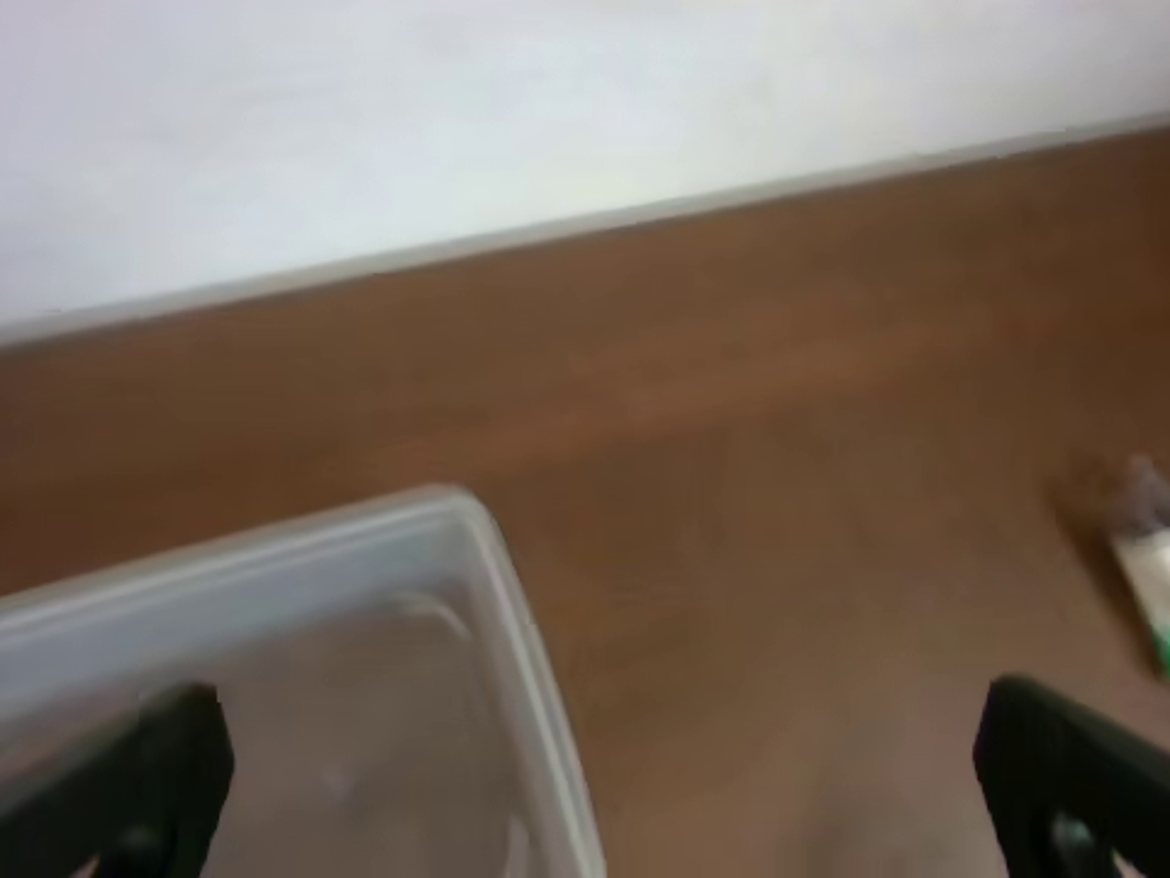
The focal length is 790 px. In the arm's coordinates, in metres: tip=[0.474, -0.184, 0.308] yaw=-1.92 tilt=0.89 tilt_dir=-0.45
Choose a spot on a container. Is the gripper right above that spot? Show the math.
Container: pixel (344, 613)
Where the gripper would land: (520, 778)
Error right in the picture ≈ -0.092 m
Error up in the picture ≈ 0.075 m
Picture right, in the arm's axes = (cos(yaw), sin(yaw)) = (cos(-1.92), sin(-1.92)) = (-0.342, -0.940)
Picture up, in the arm's axes = (-sin(yaw), cos(yaw)) = (0.940, -0.342)
Move = error right × picture right + error up × picture up = -0.092 × (-0.342, -0.940) + 0.075 × (0.940, -0.342) = (0.102, 0.061) m
Target = tip + move = (0.474, -0.184) + (0.102, 0.061) = (0.576, -0.123) m
Length of the move = √(0.102² + 0.061²) = 0.119 m
Lined up (within 0.02 m)? 0.119 ≥ 0.02, so no
